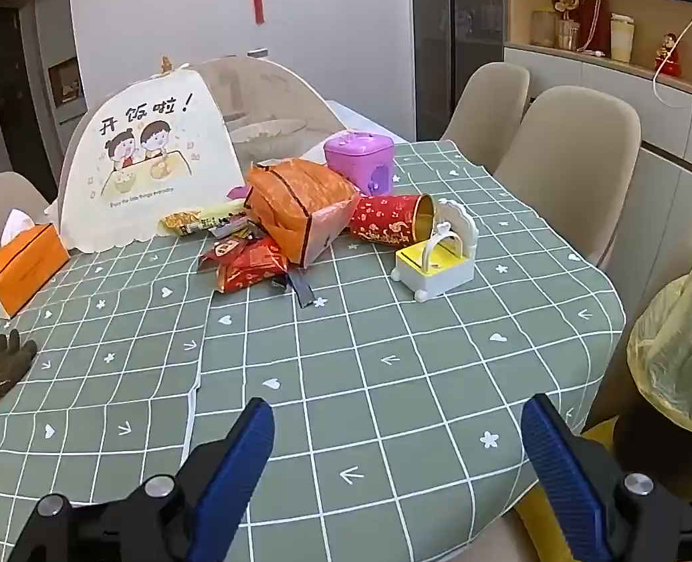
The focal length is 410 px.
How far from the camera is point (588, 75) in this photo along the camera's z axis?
0.959 meters

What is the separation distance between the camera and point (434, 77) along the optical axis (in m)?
1.887

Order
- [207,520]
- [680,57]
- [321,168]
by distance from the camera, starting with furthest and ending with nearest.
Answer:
[680,57], [321,168], [207,520]

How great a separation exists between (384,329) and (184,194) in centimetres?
41.1

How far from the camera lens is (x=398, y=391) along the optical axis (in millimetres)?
308

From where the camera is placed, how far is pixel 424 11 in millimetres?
1757

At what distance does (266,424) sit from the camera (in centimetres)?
10.7

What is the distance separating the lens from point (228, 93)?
0.820 meters

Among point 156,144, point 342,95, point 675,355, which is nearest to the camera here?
point 675,355

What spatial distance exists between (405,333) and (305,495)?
0.170 m

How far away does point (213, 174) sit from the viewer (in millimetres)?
602

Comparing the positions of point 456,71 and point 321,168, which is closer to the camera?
point 321,168

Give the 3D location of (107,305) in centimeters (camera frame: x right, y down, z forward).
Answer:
(-30.0, 2.6, 45.0)

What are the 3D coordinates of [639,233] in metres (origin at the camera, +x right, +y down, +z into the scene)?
(0.826, -0.149, 0.946)

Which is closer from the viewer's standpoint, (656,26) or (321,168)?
(321,168)

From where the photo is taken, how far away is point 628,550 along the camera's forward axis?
4.7 cm

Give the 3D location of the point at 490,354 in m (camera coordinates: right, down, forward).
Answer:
(0.121, 0.061, 0.326)

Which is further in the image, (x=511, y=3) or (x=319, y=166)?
(x=511, y=3)

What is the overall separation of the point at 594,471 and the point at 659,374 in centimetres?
34.7

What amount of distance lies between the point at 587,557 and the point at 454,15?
2.008 meters

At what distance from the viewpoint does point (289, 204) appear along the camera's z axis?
17.17 inches

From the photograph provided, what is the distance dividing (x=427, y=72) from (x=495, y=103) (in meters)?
0.837

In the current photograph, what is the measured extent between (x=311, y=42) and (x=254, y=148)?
1.527 m
